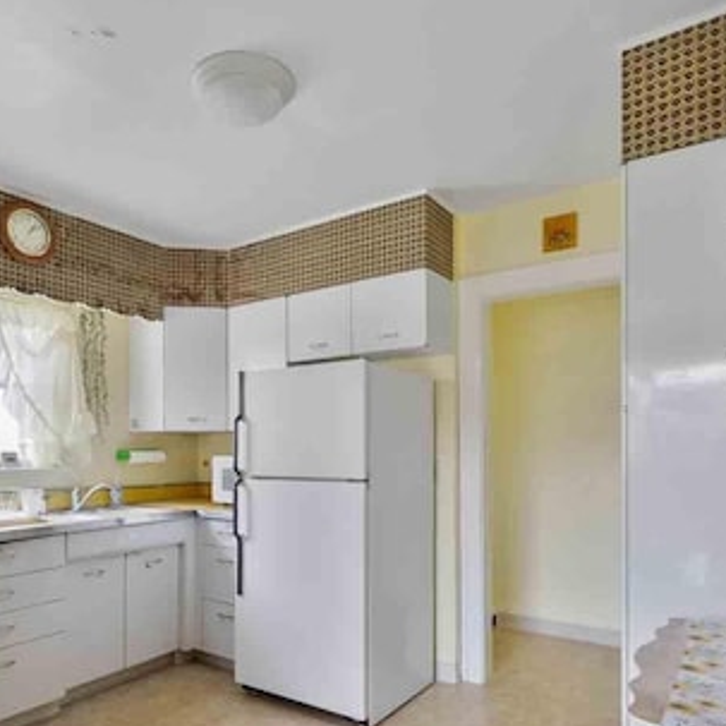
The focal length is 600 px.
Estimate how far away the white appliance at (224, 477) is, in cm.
351.0
